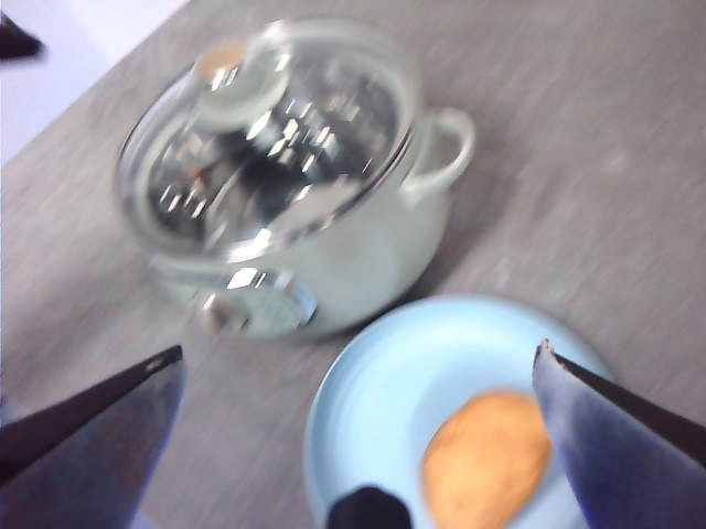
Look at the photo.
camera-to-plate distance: 37.0 cm
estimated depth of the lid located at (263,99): 34.0 cm
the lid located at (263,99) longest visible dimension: 22.7 cm
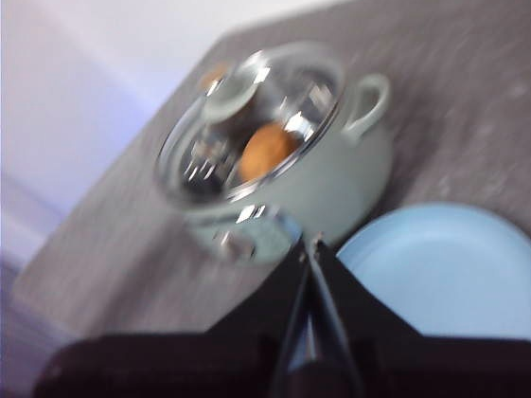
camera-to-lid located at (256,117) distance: 53.9 cm
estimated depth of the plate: 37.2 cm
